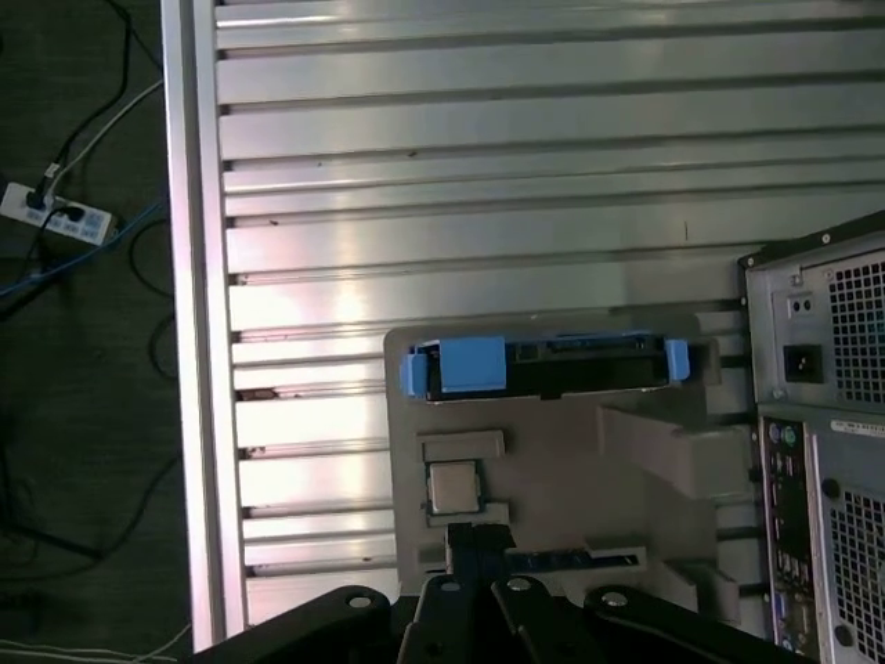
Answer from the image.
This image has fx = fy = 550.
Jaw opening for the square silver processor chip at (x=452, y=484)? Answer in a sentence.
The width of the square silver processor chip at (x=452, y=484) is 3.2 cm.

